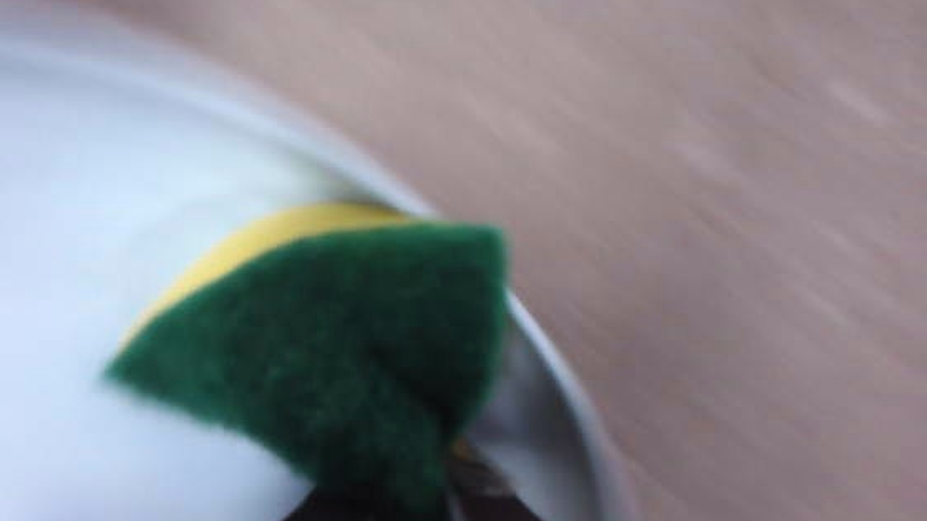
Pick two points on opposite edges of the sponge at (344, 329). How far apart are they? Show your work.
True size ≈ 4.5 cm
Opposite edges: (219, 274), (485, 393)
Size in the image = √((485 − 219)² + (393 − 274)²) = 291 px
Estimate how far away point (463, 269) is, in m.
0.108
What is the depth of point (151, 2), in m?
0.304
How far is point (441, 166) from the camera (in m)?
0.302
